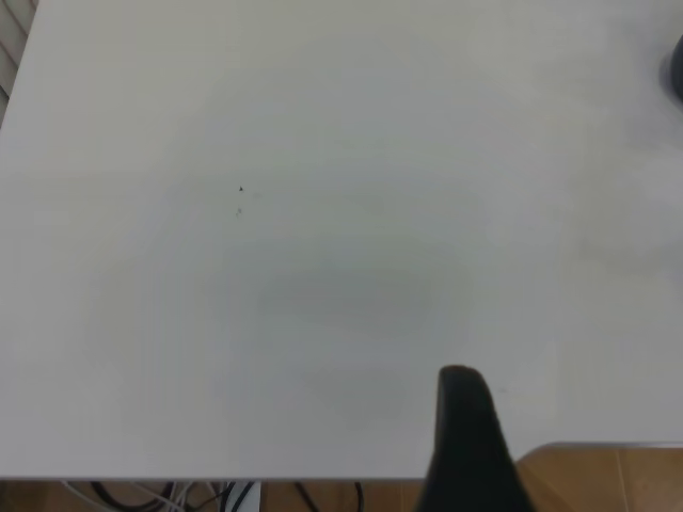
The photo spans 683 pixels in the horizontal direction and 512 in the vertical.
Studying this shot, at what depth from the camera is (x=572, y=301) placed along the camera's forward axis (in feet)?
1.690

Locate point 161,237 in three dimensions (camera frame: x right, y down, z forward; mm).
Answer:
(-155, -22, 544)

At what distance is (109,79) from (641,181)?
0.485m

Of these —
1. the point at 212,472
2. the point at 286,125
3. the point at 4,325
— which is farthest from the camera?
the point at 286,125

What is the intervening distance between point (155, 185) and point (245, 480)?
260 millimetres

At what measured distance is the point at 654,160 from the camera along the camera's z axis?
0.568 m

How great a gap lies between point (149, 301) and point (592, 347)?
0.345m

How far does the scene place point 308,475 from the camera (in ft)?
1.525

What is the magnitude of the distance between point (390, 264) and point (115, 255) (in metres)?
0.224

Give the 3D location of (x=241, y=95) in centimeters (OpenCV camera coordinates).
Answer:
(-9.9, -15.5, 60.4)

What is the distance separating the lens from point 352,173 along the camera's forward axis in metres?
0.567

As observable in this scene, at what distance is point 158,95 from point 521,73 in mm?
335

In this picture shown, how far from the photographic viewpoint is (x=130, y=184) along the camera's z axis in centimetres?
56.6

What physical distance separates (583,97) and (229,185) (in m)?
0.327

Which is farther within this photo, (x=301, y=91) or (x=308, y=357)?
(x=301, y=91)

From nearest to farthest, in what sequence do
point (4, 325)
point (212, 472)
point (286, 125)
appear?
point (212, 472) < point (4, 325) < point (286, 125)

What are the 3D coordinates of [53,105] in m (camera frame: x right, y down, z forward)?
(-0.269, -0.145, 0.603)

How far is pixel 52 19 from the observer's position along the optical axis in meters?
0.646

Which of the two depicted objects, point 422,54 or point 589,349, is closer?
point 589,349

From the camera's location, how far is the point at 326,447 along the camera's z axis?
47.2cm

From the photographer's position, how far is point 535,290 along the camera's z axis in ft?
1.704

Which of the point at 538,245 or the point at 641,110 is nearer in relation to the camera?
the point at 538,245

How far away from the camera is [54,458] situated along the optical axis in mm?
472
